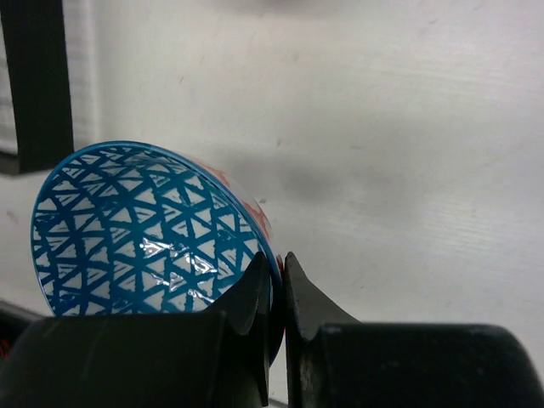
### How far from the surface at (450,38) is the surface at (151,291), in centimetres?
about 24.0 centimeters

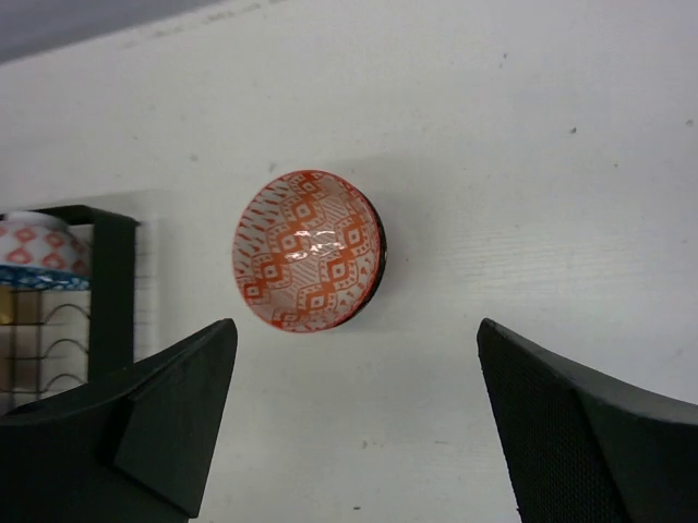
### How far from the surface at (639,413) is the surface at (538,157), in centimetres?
about 29.5 centimeters

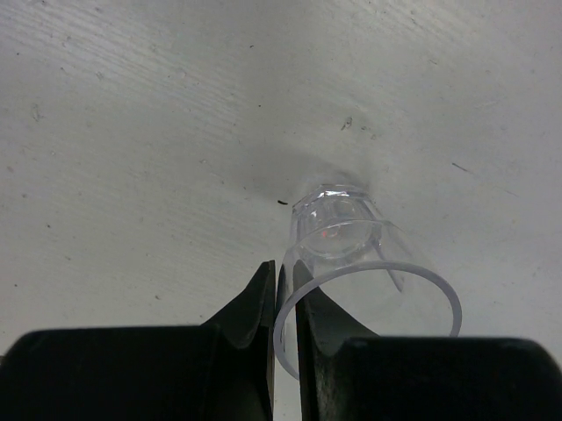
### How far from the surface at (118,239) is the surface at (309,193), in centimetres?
about 11.4 centimeters

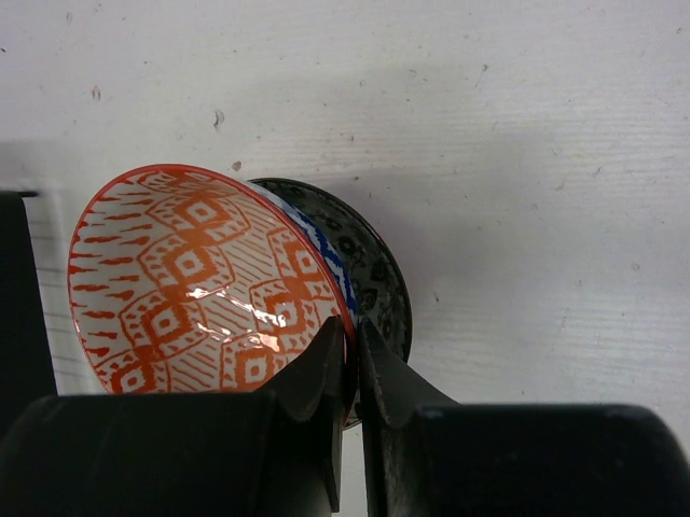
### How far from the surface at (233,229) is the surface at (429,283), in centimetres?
about 10.1 centimeters

